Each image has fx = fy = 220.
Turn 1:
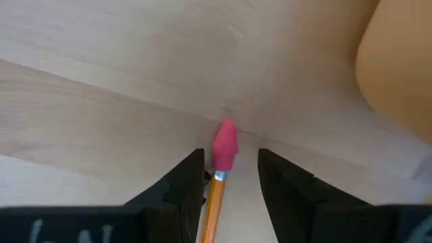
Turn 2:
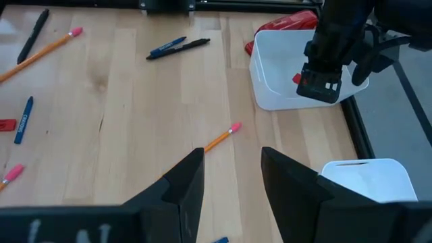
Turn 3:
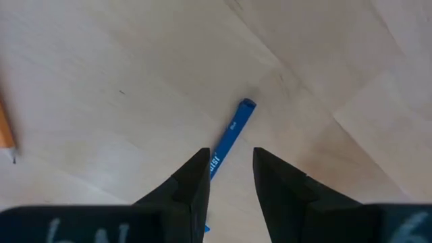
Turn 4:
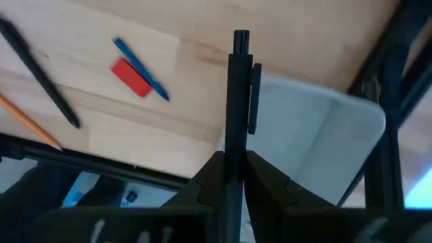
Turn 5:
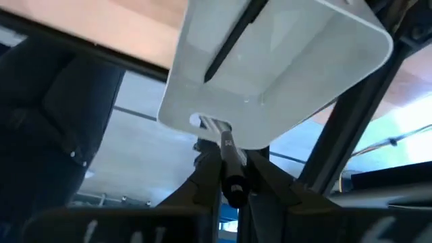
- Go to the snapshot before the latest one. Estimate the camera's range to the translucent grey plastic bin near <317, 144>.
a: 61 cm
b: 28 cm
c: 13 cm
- b
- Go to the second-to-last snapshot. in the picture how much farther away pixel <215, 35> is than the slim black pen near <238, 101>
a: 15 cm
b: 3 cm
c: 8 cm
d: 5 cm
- a
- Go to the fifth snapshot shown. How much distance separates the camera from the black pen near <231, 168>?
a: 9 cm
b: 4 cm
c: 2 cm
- a
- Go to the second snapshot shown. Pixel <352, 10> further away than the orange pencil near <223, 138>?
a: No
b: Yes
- a
